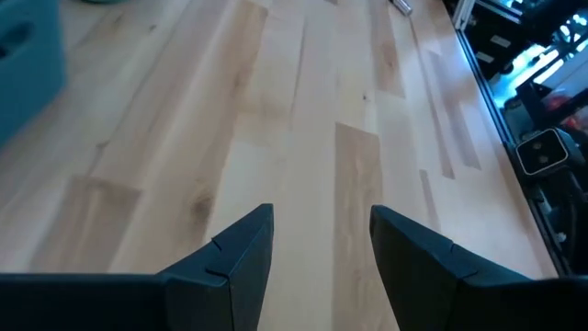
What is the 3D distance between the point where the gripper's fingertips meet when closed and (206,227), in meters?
0.103

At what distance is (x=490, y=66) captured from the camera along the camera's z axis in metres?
0.694

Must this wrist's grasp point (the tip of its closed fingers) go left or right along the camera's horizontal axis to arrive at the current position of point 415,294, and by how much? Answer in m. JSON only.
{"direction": "right", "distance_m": 0.020}

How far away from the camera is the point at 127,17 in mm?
258

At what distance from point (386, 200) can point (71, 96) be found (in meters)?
0.246

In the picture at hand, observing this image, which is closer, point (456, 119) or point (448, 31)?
point (456, 119)

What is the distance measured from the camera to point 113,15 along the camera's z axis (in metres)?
0.253

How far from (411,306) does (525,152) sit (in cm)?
35.4

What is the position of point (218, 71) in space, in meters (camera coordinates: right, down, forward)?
(-0.069, -0.086, 0.262)

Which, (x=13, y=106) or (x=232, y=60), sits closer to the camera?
(x=13, y=106)

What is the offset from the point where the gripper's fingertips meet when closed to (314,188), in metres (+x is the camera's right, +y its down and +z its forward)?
(0.004, -0.004, 0.122)

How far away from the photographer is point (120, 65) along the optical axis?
22.8cm

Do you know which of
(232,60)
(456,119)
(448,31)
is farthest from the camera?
(448,31)

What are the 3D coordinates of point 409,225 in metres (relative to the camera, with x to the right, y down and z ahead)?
(0.032, 0.016, 0.085)

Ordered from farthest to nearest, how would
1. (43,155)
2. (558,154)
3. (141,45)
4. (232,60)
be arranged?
1. (558,154)
2. (232,60)
3. (141,45)
4. (43,155)

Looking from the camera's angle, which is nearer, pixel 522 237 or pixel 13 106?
pixel 13 106

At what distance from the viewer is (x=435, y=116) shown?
350 millimetres

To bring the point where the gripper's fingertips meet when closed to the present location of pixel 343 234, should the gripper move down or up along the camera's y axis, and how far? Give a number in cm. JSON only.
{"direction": "down", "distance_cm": 2.9}

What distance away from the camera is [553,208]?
1.021ft

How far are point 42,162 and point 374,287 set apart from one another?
22.2 centimetres

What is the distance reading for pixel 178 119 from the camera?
0.221m

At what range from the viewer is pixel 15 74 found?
149 millimetres

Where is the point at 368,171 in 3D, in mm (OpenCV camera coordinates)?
(63, 3, 262)

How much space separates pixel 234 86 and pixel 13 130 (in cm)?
14.9

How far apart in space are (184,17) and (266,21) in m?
0.090

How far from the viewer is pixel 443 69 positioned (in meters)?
0.423

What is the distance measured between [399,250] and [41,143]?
20.8 centimetres
